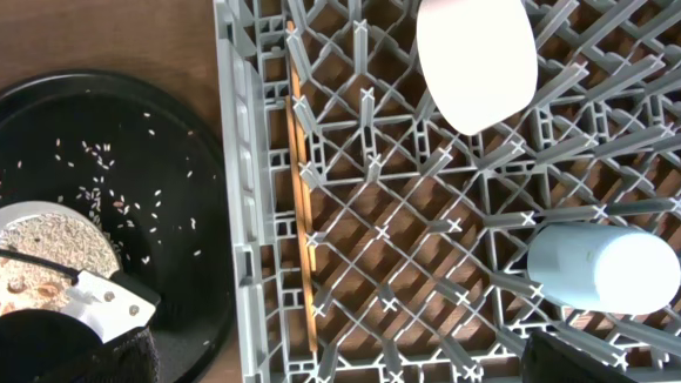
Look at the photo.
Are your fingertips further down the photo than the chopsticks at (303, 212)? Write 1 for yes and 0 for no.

1

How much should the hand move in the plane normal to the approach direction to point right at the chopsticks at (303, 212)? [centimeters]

left by 3.1, then down by 8.2

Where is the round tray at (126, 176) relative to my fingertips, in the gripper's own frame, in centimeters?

left by 21.7, then down by 6.1, then forward by 29.9

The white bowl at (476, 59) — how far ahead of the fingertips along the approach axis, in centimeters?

22.1

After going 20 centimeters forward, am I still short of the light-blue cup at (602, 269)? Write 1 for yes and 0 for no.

0

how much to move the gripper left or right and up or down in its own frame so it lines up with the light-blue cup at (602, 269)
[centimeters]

right by 18.5, then down by 7.4

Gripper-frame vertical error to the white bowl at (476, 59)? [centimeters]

up by 5.7

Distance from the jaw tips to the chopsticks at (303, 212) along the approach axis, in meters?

0.261

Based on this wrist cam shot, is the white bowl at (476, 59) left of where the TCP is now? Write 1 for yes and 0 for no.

0

